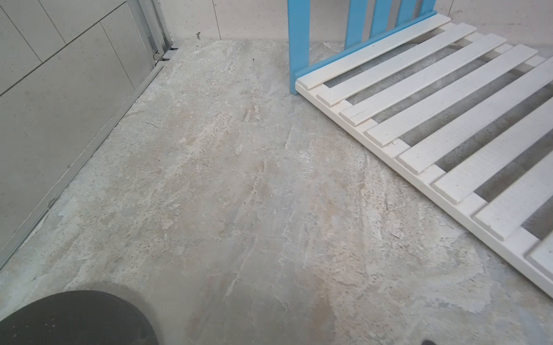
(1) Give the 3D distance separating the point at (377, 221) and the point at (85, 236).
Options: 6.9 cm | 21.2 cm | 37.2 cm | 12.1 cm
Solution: 21.2 cm
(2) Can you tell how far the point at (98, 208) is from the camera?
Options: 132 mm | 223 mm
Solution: 223 mm
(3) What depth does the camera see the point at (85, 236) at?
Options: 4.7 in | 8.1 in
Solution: 8.1 in
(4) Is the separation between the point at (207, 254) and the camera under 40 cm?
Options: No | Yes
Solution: Yes
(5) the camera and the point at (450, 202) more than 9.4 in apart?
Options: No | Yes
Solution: No
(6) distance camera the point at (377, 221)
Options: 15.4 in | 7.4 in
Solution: 7.4 in
